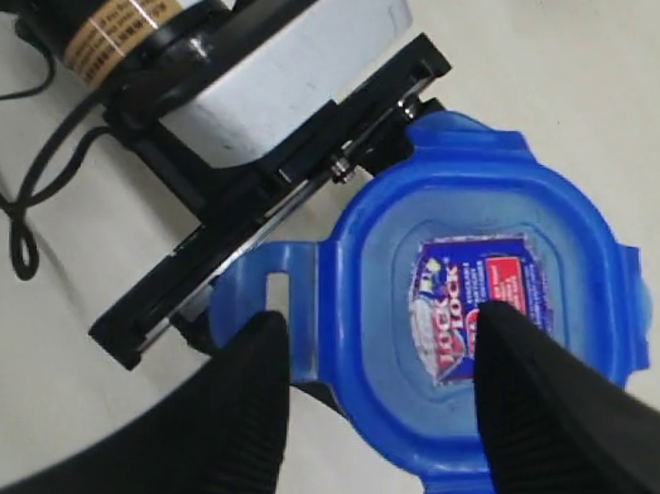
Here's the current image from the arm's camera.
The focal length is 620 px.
the spot at pixel (525,246) observed depth (m): 0.164
Euclidean the spot at pixel (102,229)–the spot at pixel (27,193) (m): 0.038
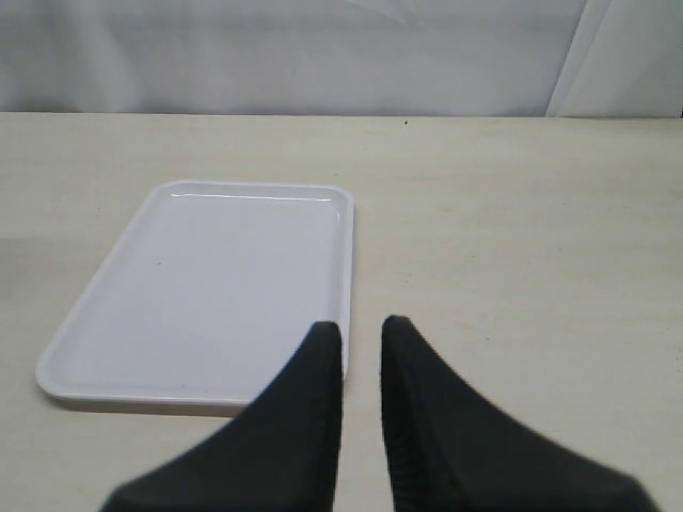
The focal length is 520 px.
the spot at pixel (538,457) observed depth (m): 0.063
Euclidean the spot at pixel (538,457)–the spot at pixel (256,143) (m): 0.603
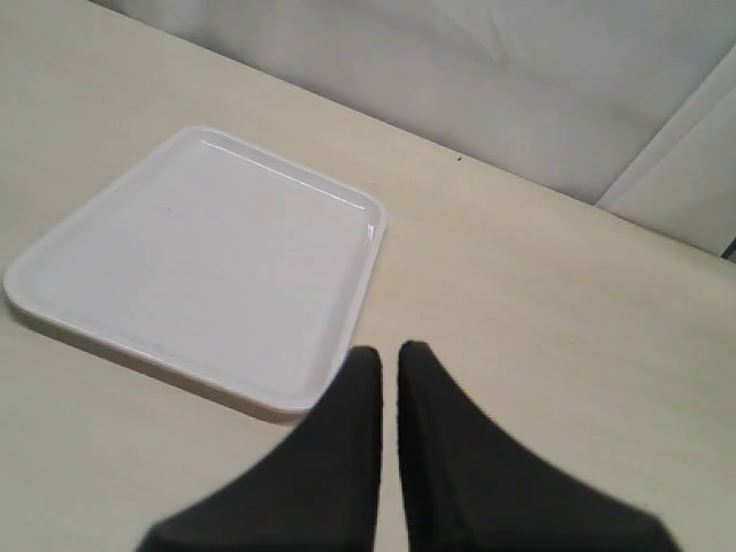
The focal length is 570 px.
the spot at pixel (397,514) observed depth (m): 0.308
Euclidean the spot at pixel (483,378)–the spot at pixel (139,470) (m): 0.237
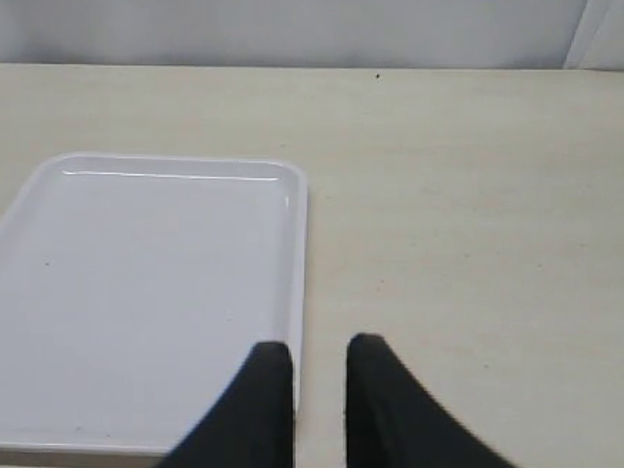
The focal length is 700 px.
the spot at pixel (493,254) observed depth (m): 0.460
Euclidean the spot at pixel (9,443)–the spot at pixel (493,254) (m): 0.302
